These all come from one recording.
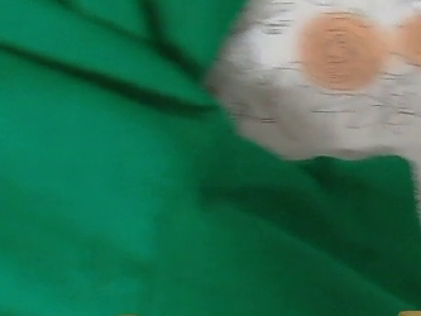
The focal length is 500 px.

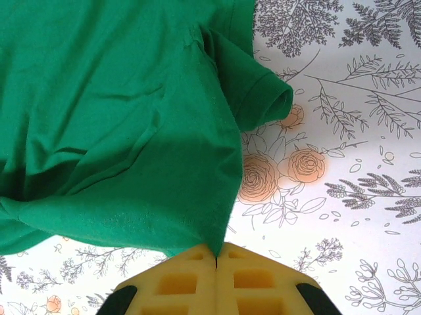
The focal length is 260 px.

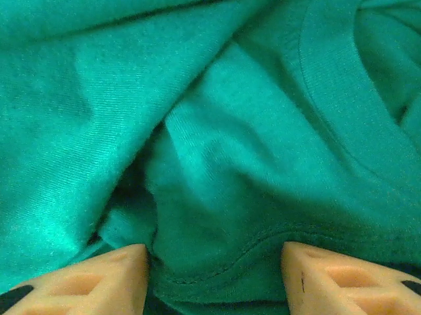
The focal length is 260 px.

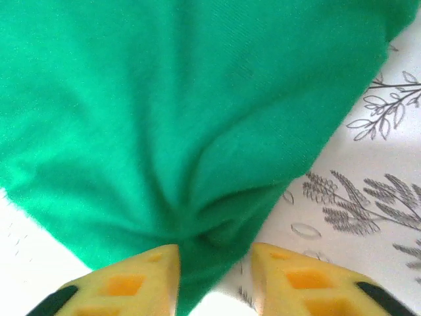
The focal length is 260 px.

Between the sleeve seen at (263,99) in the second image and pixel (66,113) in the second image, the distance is 19 centimetres.
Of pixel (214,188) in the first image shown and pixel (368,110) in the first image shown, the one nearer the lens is pixel (214,188) in the first image shown.
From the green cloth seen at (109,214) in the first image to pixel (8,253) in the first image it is 4 centimetres.
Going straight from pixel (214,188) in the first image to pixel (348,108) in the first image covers 8 centimetres.
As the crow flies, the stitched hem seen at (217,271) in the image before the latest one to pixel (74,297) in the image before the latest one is 5 centimetres.
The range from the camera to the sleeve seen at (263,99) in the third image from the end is 18 centimetres.
